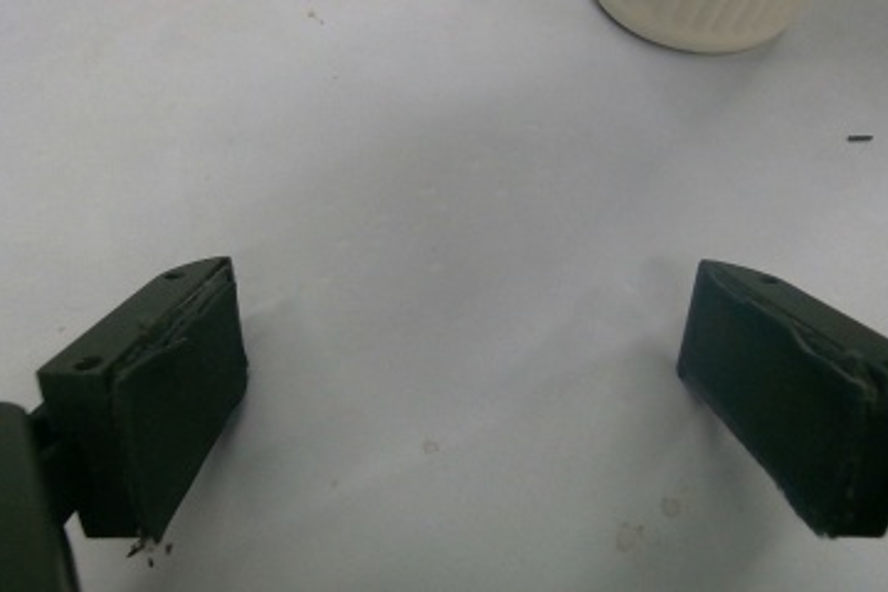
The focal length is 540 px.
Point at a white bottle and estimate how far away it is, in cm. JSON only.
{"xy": [696, 25], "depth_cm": 13.6}
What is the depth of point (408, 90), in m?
0.13
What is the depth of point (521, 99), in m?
0.13
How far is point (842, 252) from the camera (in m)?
0.11
